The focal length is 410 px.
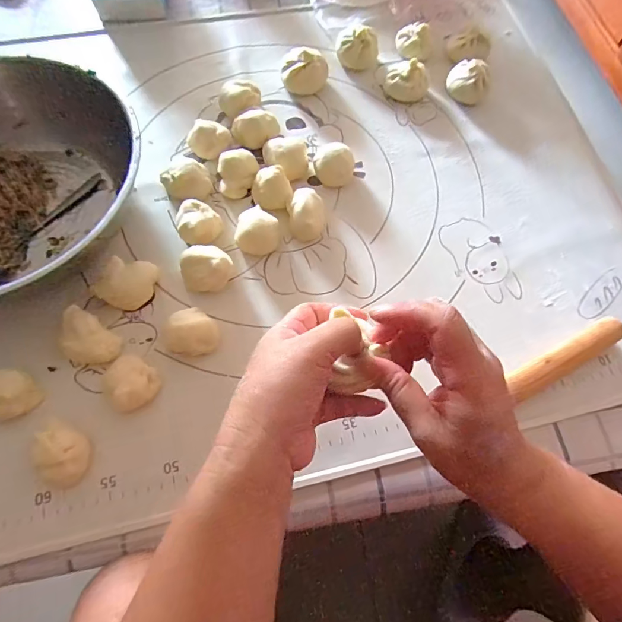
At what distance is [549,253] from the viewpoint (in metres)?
0.422

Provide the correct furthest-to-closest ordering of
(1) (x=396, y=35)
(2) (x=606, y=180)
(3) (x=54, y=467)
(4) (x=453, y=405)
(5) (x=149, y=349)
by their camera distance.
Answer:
(1) (x=396, y=35) > (2) (x=606, y=180) > (5) (x=149, y=349) > (3) (x=54, y=467) > (4) (x=453, y=405)

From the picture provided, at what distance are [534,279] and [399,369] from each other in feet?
0.813

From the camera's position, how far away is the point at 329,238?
42.2 cm

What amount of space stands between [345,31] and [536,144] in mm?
269

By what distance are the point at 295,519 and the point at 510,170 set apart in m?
0.426

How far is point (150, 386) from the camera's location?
34.4 cm

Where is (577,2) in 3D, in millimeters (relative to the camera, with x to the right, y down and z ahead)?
(749, -866, 1139)

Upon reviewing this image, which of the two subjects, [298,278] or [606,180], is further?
[606,180]

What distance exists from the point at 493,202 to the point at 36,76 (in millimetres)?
478

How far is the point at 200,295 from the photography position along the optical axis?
39.0cm

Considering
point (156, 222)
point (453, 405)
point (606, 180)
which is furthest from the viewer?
point (606, 180)

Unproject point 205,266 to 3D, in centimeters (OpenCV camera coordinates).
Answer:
(-9.6, -4.1, 36.8)

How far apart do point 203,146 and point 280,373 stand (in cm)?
32.4

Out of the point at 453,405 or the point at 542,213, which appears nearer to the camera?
the point at 453,405

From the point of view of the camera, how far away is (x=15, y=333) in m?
0.368

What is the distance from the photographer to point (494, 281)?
41.0 cm

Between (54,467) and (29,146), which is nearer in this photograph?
(54,467)

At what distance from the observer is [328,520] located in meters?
0.325

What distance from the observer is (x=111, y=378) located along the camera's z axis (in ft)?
1.081

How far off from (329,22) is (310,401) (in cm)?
55.3

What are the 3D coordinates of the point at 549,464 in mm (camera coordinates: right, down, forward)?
(143, 92, 243)

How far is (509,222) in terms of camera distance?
0.435 metres
